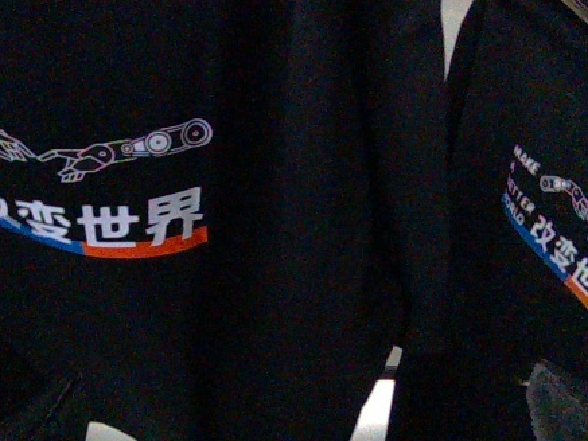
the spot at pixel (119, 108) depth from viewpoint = 9.9 in.
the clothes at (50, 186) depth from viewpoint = 11.2 in.
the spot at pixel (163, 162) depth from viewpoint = 10.7 in.
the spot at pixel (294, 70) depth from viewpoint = 8.4 in.
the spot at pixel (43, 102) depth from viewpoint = 10.1 in.
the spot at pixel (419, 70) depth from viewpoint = 8.6 in.
